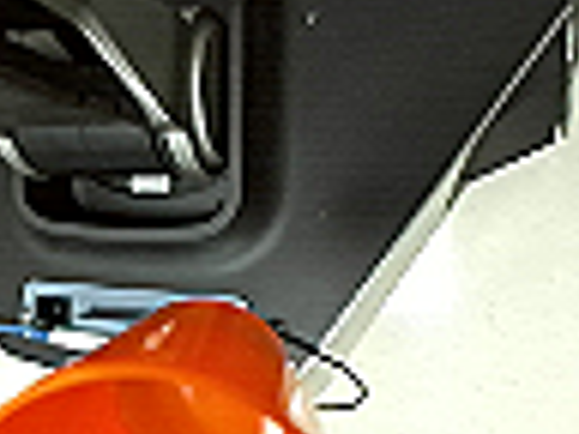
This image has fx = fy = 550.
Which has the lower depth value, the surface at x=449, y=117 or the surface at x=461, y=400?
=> The surface at x=449, y=117.
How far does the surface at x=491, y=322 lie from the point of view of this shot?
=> 28.0in.
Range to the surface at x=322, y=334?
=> 16.0in.
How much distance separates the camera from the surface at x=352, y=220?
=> 16.1in.
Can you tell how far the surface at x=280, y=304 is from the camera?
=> 16.3in.
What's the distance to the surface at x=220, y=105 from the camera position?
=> 15.2in.
